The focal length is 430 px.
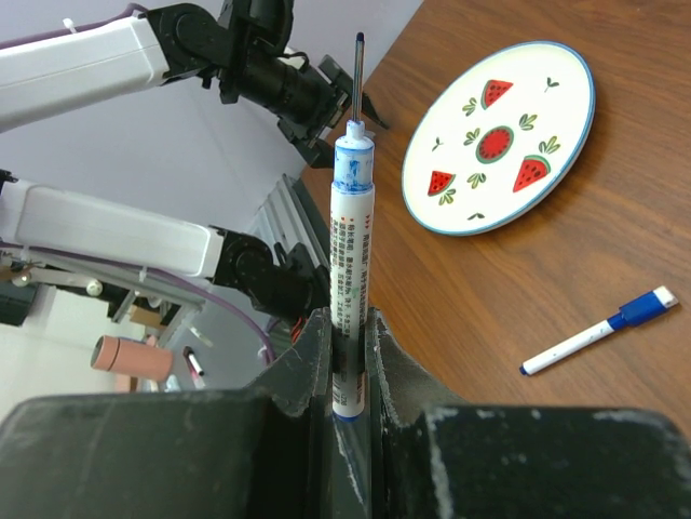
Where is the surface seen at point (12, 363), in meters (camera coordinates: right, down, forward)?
(-1.921, 0.548, 2.356)

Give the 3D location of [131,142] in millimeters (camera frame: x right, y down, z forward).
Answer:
(-346, -192, 652)

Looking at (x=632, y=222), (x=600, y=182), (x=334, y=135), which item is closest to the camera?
(x=632, y=222)

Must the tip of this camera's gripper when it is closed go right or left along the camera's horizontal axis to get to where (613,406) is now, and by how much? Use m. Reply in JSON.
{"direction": "right", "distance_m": 0.022}

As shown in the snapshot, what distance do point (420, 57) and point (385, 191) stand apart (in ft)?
0.681

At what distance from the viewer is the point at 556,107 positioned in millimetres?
375

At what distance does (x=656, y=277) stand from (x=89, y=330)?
3.185m

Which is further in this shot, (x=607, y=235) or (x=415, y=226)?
(x=415, y=226)

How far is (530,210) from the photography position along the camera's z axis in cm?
37.0

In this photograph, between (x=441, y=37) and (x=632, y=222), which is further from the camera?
(x=441, y=37)

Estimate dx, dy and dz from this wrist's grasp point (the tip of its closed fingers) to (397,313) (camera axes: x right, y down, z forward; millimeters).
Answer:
(47, 31, 298)

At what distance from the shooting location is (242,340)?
673 mm

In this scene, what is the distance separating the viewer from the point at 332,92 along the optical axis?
51.6 cm

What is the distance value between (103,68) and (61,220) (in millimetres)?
143

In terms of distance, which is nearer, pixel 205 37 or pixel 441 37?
pixel 205 37

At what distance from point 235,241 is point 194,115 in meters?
0.298

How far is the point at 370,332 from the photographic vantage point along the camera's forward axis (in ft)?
0.381

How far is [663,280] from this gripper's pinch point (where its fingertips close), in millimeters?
241

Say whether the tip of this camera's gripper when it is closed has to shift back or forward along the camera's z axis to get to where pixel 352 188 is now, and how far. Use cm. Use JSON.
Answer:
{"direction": "back", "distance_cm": 4.6}

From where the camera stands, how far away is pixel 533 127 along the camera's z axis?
1.274 ft

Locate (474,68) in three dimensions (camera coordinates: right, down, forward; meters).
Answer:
(0.132, -0.216, 0.462)

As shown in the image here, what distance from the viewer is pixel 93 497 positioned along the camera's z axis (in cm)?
3.0

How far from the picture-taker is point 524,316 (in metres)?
0.341

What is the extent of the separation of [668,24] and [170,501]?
0.455 meters

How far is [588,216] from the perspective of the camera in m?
0.328

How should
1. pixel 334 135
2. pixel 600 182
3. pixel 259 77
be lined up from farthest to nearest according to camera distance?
pixel 334 135 → pixel 259 77 → pixel 600 182

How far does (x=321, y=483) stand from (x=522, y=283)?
0.323 m
